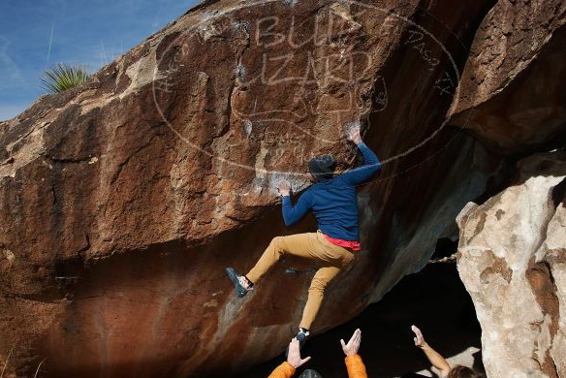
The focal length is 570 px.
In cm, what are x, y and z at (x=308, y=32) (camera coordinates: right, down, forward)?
(18, -108, 391)

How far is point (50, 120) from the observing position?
161 inches

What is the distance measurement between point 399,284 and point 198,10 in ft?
15.1

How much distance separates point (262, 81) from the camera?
393 cm

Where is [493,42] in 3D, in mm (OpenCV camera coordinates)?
(1616, -1126, 4286)

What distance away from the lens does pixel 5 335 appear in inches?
170

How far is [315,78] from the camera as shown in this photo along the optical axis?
3937 mm

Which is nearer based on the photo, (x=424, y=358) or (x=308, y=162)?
(x=308, y=162)

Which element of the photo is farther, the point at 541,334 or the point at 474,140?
the point at 474,140

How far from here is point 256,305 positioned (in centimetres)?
469

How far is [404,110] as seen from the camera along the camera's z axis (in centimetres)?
437

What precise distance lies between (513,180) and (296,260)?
193 centimetres

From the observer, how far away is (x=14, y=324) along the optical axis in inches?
168

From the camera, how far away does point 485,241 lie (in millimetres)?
4504

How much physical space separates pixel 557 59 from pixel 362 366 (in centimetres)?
276

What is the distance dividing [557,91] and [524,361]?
2.03m

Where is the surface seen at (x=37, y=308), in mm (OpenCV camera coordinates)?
(-1787, 872, 4218)

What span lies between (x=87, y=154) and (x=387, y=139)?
2174 mm

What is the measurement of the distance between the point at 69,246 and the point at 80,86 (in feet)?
3.96

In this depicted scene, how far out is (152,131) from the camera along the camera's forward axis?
386cm

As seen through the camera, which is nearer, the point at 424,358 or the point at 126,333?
the point at 126,333
